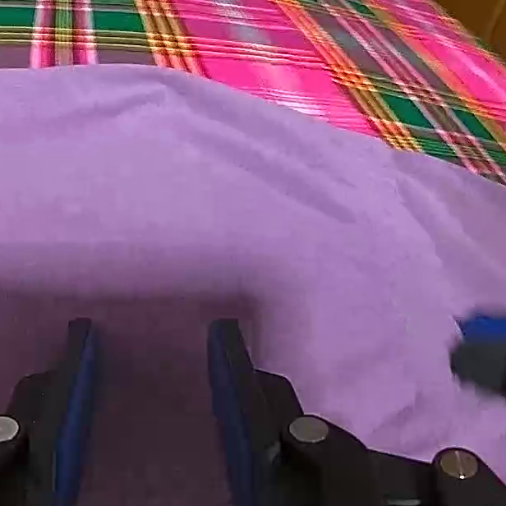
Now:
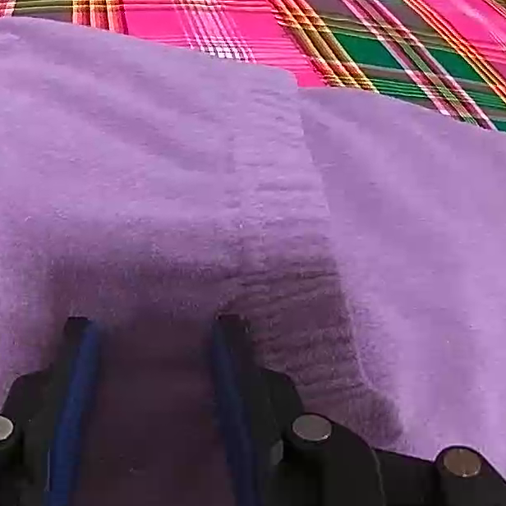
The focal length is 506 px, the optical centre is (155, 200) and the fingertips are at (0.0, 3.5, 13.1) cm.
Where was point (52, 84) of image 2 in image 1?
[213, 137]
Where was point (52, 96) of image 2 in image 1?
[216, 149]
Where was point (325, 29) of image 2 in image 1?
[370, 89]
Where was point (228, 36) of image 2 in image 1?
[296, 91]
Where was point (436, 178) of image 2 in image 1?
[480, 232]
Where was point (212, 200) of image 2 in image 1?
[363, 249]
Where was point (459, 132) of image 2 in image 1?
[491, 189]
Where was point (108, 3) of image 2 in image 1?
[183, 47]
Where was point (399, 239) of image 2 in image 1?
[469, 283]
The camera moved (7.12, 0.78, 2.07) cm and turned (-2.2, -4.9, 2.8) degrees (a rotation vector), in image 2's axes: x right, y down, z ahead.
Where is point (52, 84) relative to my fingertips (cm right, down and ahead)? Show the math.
Match in image 1: (213, 137)
Lens distortion: small
Corrected for the turn = (213, 137) rotated by (2.2, 4.9, -2.8) degrees = (254, 112)
Disparity in x = 254 - 52 = 202 px
Pixels from centre = 254 - 155 = 99 px
Depth = (focal length · move right - pixels from centre · move ahead) / disparity = (506 · 7.12 - 99 · 2.07) / 202 = (3602.72 - 204.93) / 202 = 3397.79 / 202 = 16.8 cm
Right of the camera ≈ -3.5 cm
Down from the camera ≈ -4.0 cm
From the fingertips = (right, down, depth) - fingertips = (-3.5, -4.0, 16.8) - (0.0, 3.5, 13.1) = (-3.5, -7.5, 3.7) cm
If I closed now, would that point be between the fingertips? no
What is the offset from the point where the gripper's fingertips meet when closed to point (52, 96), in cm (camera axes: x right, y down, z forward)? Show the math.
Match in image 1: (216, 149)
Lens distortion: small
Corrected for the turn = (216, 149) rotated by (2.2, 4.9, -2.8) degrees = (258, 124)
Disparity in x = 258 - 52 = 206 px
Pixels from centre = 258 - 155 = 103 px
Depth = (focal length · move right - pixels from centre · move ahead) / disparity = (506 · 7.12 - 103 · 2.07) / 206 = (3602.72 - 213.21) / 206 = 3389.51 / 206 = 16.5 cm
Right of the camera ≈ -3.5 cm
Down from the camera ≈ -3.5 cm
From the fingertips = (right, down, depth) - fingertips = (-3.5, -3.5, 16.5) - (0.0, 3.5, 13.1) = (-3.5, -7.0, 3.4) cm
If I closed now, would that point be between the fingertips? no
